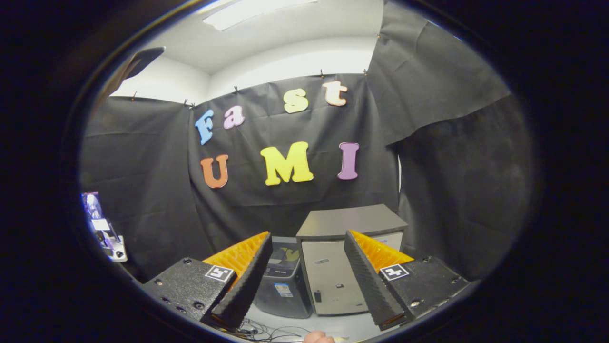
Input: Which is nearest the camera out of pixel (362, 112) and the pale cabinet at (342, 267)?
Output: Closer: the pale cabinet at (342, 267)
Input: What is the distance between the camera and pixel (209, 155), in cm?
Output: It's about 115.1 centimeters away.
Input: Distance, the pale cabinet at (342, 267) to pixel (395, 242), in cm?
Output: About 21.3 centimeters, straight-line.
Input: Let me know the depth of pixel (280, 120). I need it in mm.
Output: Close to 1066 millimeters.
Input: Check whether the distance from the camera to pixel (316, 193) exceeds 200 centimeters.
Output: no
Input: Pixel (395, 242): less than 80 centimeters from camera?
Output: yes
